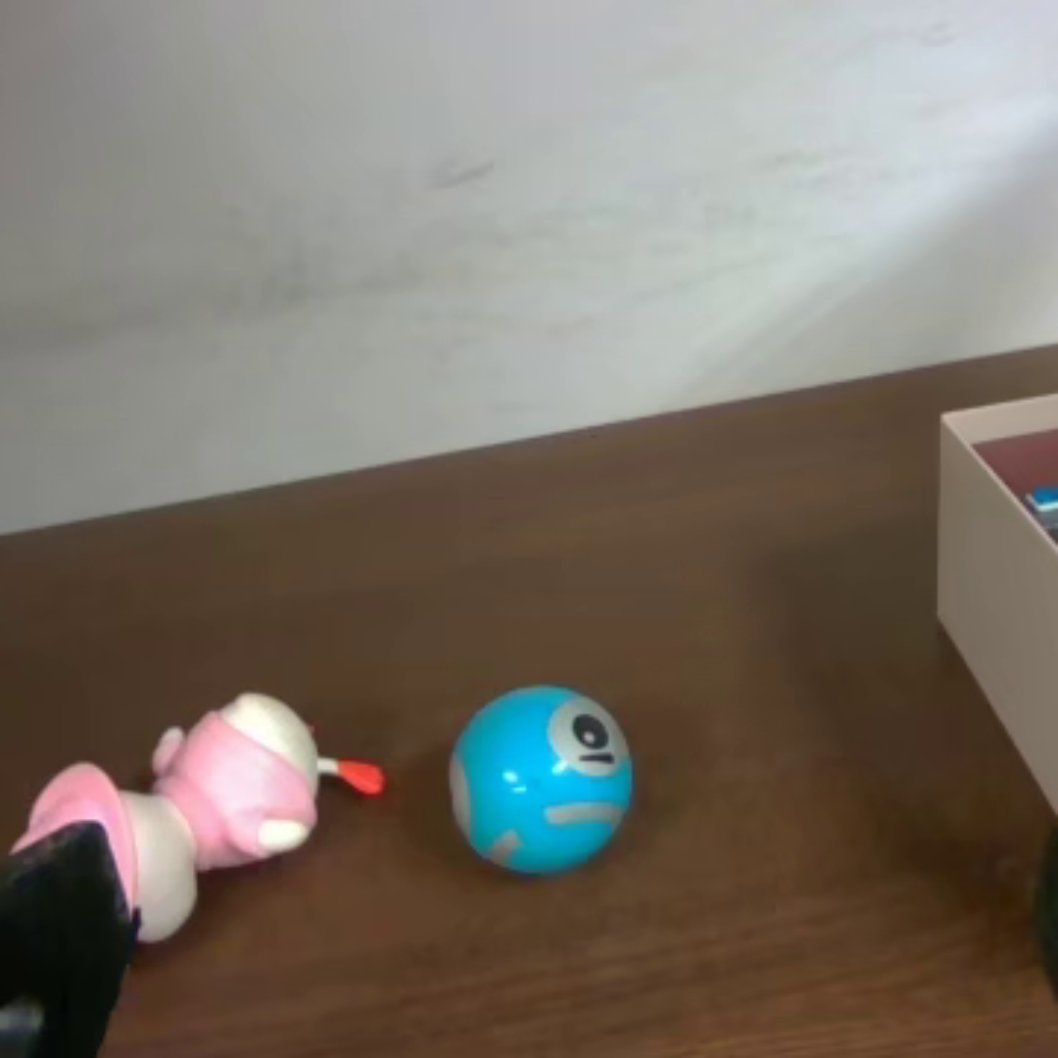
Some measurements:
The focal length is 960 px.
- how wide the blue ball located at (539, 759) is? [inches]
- about 2.2 inches
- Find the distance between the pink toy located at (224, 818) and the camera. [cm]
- about 32.0 centimeters
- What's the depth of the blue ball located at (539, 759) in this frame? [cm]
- about 28.8 centimeters
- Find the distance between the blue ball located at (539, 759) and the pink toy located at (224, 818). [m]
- about 0.115 meters
